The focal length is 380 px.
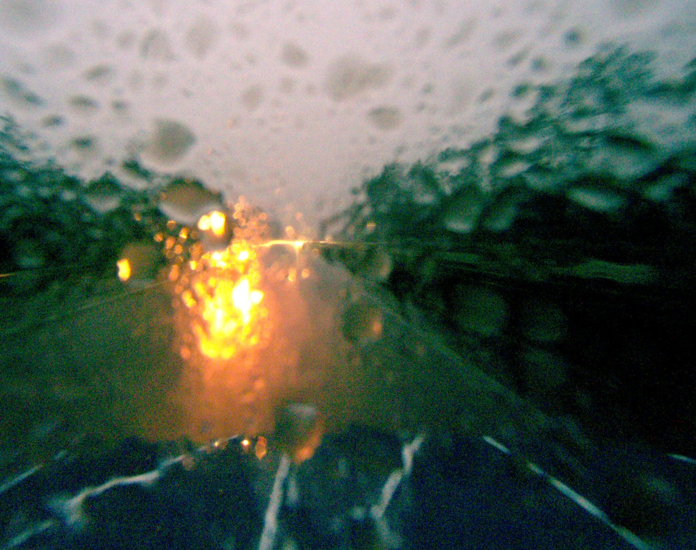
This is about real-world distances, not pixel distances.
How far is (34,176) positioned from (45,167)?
399 inches

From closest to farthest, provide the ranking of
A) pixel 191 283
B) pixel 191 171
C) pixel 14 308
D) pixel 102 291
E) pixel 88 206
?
pixel 14 308 → pixel 102 291 → pixel 191 283 → pixel 191 171 → pixel 88 206

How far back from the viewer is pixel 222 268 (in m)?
18.6

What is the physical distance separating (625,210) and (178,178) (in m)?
48.2

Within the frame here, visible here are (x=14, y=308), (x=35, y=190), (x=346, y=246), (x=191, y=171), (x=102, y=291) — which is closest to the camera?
(x=14, y=308)

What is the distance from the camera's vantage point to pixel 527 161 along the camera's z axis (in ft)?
153

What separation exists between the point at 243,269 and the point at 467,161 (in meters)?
58.7

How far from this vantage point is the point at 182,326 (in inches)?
294

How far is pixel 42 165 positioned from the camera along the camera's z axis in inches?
2661

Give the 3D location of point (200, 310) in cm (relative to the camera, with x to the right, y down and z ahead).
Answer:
(-372, 89, 920)

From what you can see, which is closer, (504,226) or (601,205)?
(601,205)

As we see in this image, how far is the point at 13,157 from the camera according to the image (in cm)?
5770

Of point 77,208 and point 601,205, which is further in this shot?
point 77,208

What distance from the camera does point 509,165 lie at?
59.5 m

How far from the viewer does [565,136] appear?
4144 centimetres

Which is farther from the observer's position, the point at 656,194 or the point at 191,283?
the point at 656,194

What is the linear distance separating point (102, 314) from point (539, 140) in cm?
5016

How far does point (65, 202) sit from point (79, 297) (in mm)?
58748

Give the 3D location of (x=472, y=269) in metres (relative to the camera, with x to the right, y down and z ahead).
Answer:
(3.10, -0.18, 10.32)

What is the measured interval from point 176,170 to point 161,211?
25.3 feet

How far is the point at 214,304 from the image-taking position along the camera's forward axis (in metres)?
9.90

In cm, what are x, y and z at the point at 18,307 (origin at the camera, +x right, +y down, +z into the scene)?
(-951, 96, 985)

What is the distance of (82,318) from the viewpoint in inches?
323
